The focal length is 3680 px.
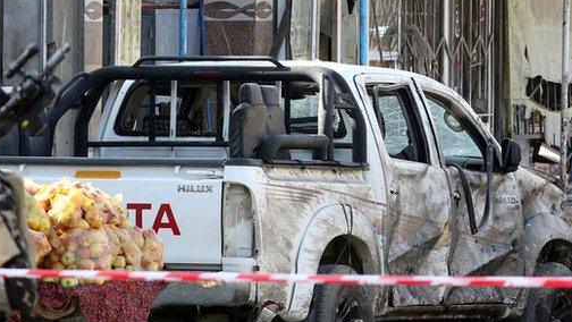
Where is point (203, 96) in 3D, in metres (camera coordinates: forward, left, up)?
(22.64, 0.51, 0.40)

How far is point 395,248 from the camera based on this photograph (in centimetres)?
2221

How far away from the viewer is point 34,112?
36.2 ft

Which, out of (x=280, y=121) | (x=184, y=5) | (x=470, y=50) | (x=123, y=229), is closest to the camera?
(x=123, y=229)

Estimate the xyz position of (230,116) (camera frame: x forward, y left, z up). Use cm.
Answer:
(2097, 31, 26)

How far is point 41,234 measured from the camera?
16.6 metres

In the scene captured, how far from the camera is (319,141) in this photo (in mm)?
20968

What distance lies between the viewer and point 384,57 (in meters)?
37.5

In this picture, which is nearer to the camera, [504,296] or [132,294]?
[132,294]

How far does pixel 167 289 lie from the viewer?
1969cm

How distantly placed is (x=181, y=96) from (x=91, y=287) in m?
5.49

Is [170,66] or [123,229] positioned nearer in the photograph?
[123,229]

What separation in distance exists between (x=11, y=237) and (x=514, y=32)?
3011 centimetres

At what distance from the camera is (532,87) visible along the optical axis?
4079 cm

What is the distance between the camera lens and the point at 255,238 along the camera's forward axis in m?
19.8

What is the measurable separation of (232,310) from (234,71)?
1.91m

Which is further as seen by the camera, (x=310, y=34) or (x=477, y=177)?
(x=310, y=34)

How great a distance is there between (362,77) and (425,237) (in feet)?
4.08

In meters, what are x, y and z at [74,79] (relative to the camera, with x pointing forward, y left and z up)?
(22.69, 1.31, 0.50)

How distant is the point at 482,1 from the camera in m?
39.3

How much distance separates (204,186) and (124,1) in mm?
13565

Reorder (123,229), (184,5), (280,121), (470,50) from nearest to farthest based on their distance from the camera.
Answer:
(123,229) < (280,121) < (184,5) < (470,50)

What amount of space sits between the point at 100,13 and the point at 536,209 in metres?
8.02
